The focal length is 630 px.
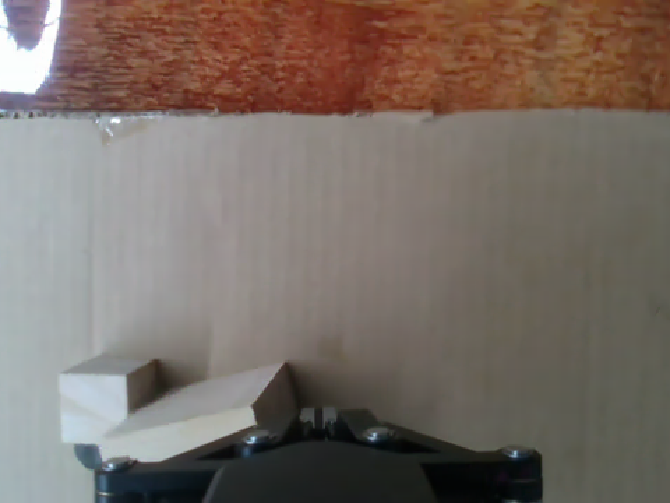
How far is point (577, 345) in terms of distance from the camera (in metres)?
0.26

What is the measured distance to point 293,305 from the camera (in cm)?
27.7

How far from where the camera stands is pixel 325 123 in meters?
0.27

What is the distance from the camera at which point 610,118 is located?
0.26 meters

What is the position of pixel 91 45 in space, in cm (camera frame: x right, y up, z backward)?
(-11.1, 9.4, -28.7)

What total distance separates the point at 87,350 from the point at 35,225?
62 millimetres

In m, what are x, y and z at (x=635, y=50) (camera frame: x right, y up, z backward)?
(0.123, 0.082, -0.259)

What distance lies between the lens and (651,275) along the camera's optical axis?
0.26 m

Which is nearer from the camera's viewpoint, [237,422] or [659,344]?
[237,422]

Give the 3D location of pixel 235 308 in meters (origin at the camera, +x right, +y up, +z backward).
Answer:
(-0.044, -0.025, -0.280)

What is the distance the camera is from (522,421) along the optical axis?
268 mm

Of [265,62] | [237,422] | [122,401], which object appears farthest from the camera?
[265,62]

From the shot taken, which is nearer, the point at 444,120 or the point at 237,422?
the point at 237,422

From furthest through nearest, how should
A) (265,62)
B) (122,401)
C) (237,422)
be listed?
(265,62)
(122,401)
(237,422)

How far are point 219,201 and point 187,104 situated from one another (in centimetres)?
4.8

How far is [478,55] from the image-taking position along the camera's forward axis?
26.7 centimetres

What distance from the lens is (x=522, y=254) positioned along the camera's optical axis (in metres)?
0.26

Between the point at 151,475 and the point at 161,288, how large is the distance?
17.2 centimetres

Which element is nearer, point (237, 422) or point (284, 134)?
point (237, 422)

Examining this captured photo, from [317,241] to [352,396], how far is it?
0.07m

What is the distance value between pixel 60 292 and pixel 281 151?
12.1cm

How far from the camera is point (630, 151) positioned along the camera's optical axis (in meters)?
0.26

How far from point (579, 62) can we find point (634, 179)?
53 mm
